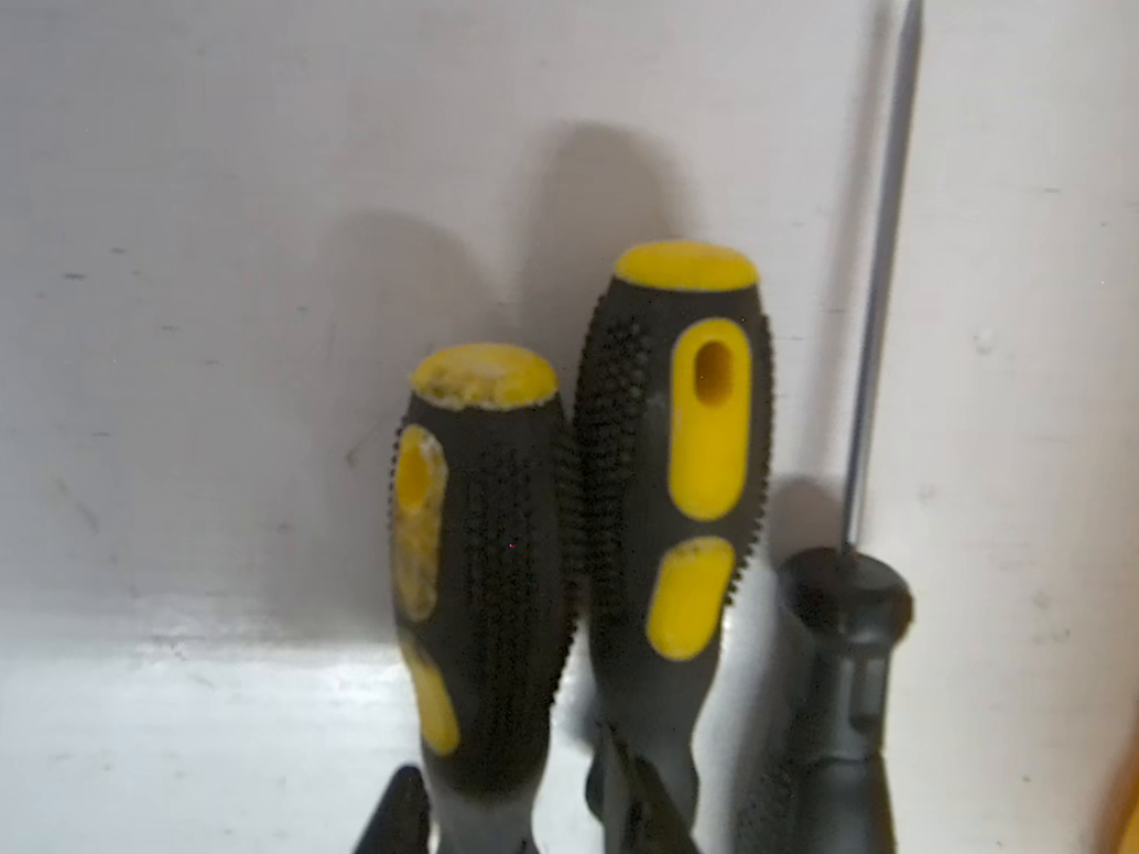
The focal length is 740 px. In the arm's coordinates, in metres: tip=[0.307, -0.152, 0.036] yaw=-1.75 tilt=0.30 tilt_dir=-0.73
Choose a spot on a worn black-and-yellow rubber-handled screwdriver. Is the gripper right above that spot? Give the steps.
Worn black-and-yellow rubber-handled screwdriver: at (479, 596)
Going straight down, the gripper lands at: (516, 779)
Offset right in the image ≈ -0.005 m
Offset up in the image ≈ 0.027 m
Image right, in the arm's axes = (cos(yaw), sin(yaw)) = (cos(-1.75), sin(-1.75)) = (-0.178, -0.984)
Image up, in the arm's axes = (-sin(yaw), cos(yaw)) = (0.984, -0.178)
Move = offset right × image right + offset up × image up = -0.005 × (-0.178, -0.984) + 0.027 × (0.984, -0.178) = (0.027, 0.000) m
Goal = tip + move = (0.307, -0.152) + (0.027, 0.000) = (0.334, -0.152) m
Distance to move = √(0.027² + 0.000²) = 0.027 m
Lined up (within 0.02 m)? 0.027 ≥ 0.02, so no
